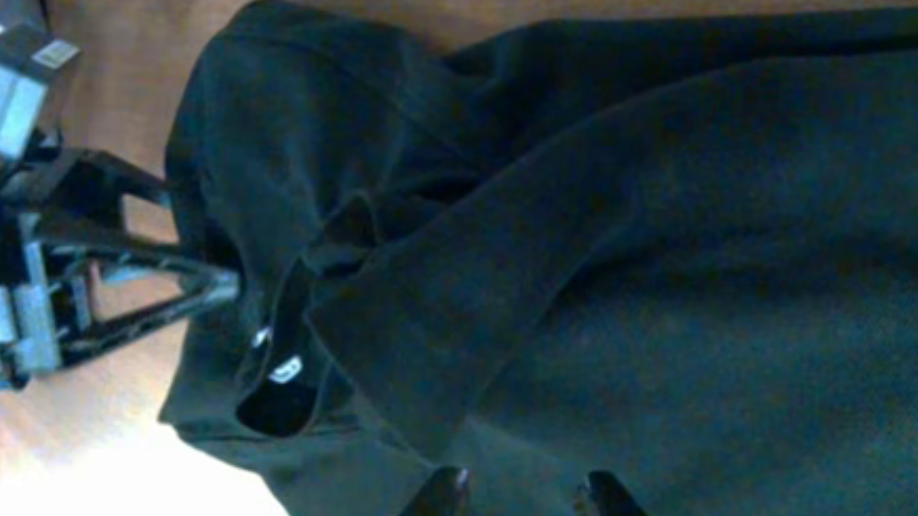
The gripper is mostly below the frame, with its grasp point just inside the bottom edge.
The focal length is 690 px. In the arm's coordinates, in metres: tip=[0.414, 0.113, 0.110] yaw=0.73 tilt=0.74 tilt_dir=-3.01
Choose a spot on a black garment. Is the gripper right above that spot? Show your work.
Black garment: at (759, 262)
Going straight down, the gripper lands at: (776, 369)
Gap right in the picture ≈ -0.005 m
Gap up in the picture ≈ 0.029 m
Picture right, in the arm's axes = (cos(yaw), sin(yaw)) = (cos(0.73), sin(0.73)) = (0.745, 0.667)
Picture up, in the arm's axes = (-sin(yaw), cos(yaw)) = (-0.667, 0.745)
Move = gap right × picture right + gap up × picture up = -0.005 × (0.745, 0.667) + 0.029 × (-0.667, 0.745) = (-0.023, 0.018) m
Goal = tip + move = (0.414, 0.113) + (-0.023, 0.018) = (0.391, 0.131) m
Distance to move = √((-0.023)² + 0.018²) = 0.029 m
Lined up (within 0.02 m)? 0.029 ≥ 0.02, so no
